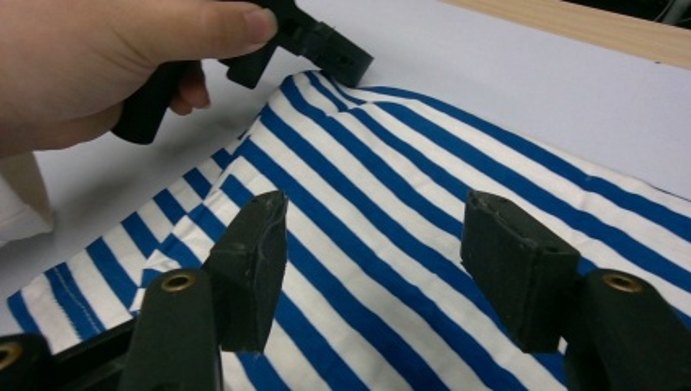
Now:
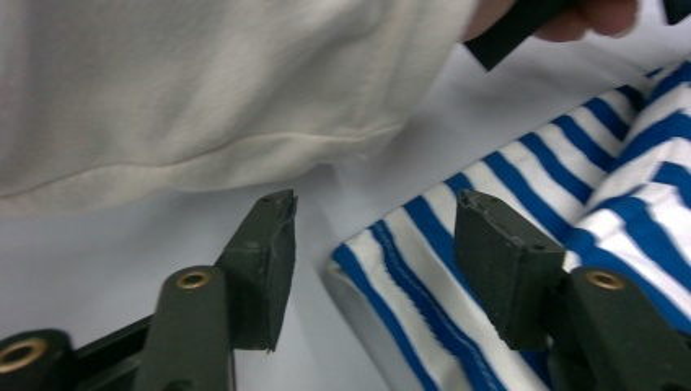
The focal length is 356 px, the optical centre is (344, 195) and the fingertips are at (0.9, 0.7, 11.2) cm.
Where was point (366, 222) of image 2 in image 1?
[49, 267]
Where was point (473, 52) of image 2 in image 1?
[122, 137]
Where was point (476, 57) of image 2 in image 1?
[128, 140]
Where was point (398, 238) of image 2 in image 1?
[75, 273]
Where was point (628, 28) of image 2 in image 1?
[207, 104]
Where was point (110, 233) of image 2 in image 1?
out of view
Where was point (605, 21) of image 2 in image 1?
[193, 102]
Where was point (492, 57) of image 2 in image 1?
[147, 134]
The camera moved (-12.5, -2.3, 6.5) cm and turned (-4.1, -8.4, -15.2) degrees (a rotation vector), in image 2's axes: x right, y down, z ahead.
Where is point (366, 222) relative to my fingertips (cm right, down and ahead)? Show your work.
Match in image 1: (49, 267)
Lens distortion: small
Corrected for the turn = (49, 267) rotated by (4.1, 8.4, 15.2) degrees = (124, 170)
Shift in x = 124 - 366 = -242 px
Pixels from centre = 124 - 344 = -220 px
Depth = (focal length · move right - pixels from centre · move ahead) / shift = (356 · (-12.5) - (-220) · 6.5) / (-242) = (-4450 - (-1430)) / (-242) = -3020 / (-242) = 12.5 cm
Right of the camera = (x - centre x) · depth / focal length = (366 - 344) · 12.5 / 356 = 0.8 cm
Down from the camera = (y - centre y) · depth / focal length = (222 - 195) · 12.5 / 356 = 0.9 cm
Offset = (right, down, depth) - fingertips = (0.8, 0.9, 12.5) - (0.9, 0.7, 11.2) = (-0.1, 0.2, 1.3) cm
Between the fingers? maybe
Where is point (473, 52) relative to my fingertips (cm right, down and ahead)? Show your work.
Match in image 1: (122, 137)
Lens distortion: small
Corrected for the turn = (122, 137) rotated by (4.1, 8.4, 15.2) degrees = (209, 69)
Shift in x = 209 - 473 = -264 px
Pixels from centre = 209 - 344 = -135 px
Depth = (focal length · move right - pixels from centre · move ahead) / shift = (356 · (-12.5) - (-135) · 6.5) / (-264) = (-4450 - (-877.5)) / (-264) = -3572.5 / (-264) = 13.5 cm
Right of the camera = (x - centre x) · depth / focal length = (473 - 344) · 13.5 / 356 = 4.9 cm
Down from the camera = (y - centre y) · depth / focal length = (52 - 195) · 13.5 / 356 = -5.4 cm
Offset = (right, down, depth) - fingertips = (4.9, -5.4, 13.5) - (0.9, 0.7, 11.2) = (4.0, -6.1, 2.3) cm
Between the fingers? no
